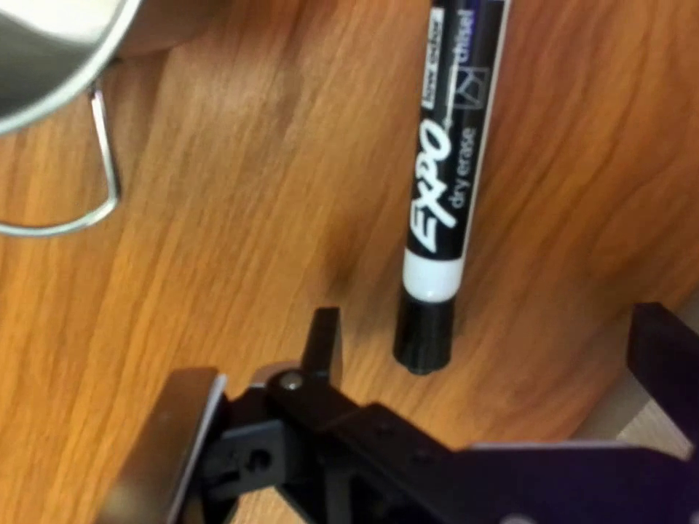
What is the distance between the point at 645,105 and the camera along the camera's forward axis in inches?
5.03

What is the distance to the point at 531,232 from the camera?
147mm

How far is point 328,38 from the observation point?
0.131 meters

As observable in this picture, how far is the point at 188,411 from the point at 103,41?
6.4cm

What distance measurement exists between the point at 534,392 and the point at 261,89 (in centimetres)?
12.6

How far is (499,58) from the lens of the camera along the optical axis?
12.8 centimetres

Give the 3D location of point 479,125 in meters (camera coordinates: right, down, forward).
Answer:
(0.031, -0.032, 0.125)

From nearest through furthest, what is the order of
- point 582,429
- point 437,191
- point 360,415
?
point 360,415 → point 437,191 → point 582,429

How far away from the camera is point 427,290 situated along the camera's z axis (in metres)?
0.145

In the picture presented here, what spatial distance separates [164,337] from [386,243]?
8.0 cm

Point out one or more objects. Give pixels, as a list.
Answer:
- wire handle (33, 231)

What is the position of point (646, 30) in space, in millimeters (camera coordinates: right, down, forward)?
(70, -55, 121)

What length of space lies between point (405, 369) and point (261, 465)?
0.074 meters

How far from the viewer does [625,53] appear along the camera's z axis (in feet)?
0.405

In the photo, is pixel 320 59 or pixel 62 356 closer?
pixel 320 59

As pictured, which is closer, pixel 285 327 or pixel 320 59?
pixel 320 59

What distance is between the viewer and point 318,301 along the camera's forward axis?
0.545 ft

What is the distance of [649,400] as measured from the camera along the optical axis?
6.47 inches
